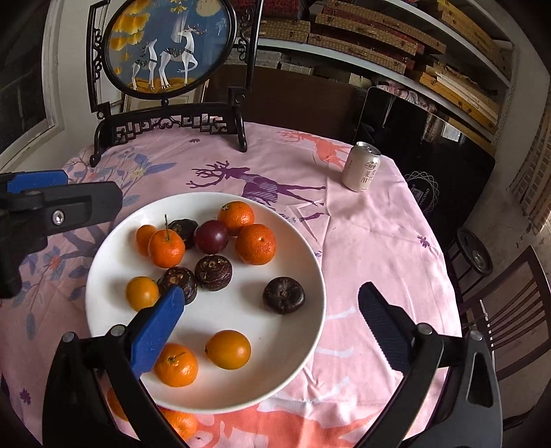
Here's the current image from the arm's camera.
Operator: Estimate the true distance between the spot at x=382, y=135 and the spot at x=312, y=366. In inches, please. Number only.
Robot: 42.0
Operator: how far past the spot at x=312, y=366 is the spot at x=271, y=279, depth-wise
In inches, please. Number only.
Robot: 2.3
Operator: What's the distance to the spot at x=269, y=361 from the camera position? In inches, please. Number only.
Robot: 6.5
Operator: Check whether the spot at x=382, y=135 lies at a greater depth than the spot at x=328, y=267. Return a boolean.
Robot: True
Operator: Does the gap between the lens and the spot at x=127, y=252 exceed 20 in? Return a boolean.
Robot: False
